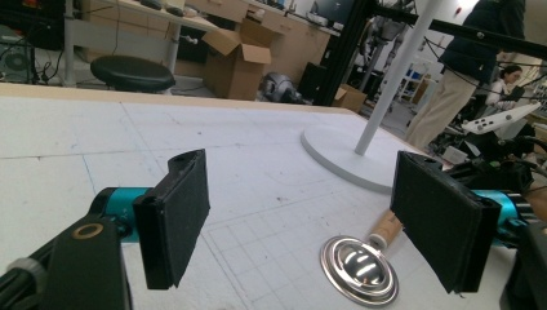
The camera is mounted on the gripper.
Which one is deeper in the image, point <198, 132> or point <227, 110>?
point <227, 110>

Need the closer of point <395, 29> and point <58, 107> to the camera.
Point <58, 107> is nearer.

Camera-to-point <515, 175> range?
About 0.303 m.

